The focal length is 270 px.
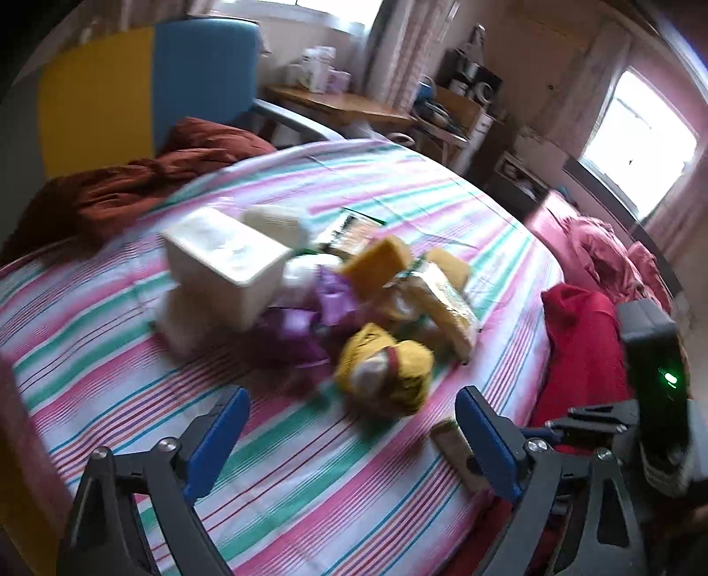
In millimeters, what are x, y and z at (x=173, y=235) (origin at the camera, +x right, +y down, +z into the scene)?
(-129, -54, 161)

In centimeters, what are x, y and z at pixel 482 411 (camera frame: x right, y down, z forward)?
(4.8, 3.7, 8.8)

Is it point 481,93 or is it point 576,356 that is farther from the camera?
point 481,93

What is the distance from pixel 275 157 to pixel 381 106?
1.068 m

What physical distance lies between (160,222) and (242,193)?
0.121m

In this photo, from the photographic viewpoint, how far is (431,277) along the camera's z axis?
238mm

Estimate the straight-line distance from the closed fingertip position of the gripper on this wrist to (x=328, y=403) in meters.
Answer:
0.070

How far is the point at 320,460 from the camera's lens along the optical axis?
6.37 inches

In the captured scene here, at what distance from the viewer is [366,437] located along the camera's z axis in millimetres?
181

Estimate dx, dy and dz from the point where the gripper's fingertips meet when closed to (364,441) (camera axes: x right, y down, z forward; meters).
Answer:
(0.009, 0.058, 0.048)

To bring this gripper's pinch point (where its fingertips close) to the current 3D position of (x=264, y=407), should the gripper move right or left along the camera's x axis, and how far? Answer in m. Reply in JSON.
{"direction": "left", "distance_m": 0.061}

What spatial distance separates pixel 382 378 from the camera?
167mm

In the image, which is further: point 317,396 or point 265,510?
point 317,396

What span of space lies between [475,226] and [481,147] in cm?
243.4

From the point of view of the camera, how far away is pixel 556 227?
0.930 meters

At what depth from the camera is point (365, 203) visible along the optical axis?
15.32 inches

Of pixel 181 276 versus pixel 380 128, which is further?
pixel 380 128

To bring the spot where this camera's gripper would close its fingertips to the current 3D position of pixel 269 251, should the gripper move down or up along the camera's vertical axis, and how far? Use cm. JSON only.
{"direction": "up", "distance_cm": 7.5}

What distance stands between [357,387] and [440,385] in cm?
8.8

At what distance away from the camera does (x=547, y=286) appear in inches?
16.13

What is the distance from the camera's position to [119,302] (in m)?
0.182

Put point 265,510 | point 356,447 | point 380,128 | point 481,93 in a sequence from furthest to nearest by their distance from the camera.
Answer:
point 481,93, point 380,128, point 356,447, point 265,510

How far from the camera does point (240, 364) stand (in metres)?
0.189

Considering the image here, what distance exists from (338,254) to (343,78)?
1324 mm

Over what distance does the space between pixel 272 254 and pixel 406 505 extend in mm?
198

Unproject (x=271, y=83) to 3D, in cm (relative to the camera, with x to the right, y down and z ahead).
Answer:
(-37.8, -106.6, 90.3)

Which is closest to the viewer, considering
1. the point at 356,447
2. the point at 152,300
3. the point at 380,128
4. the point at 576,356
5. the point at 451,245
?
the point at 356,447
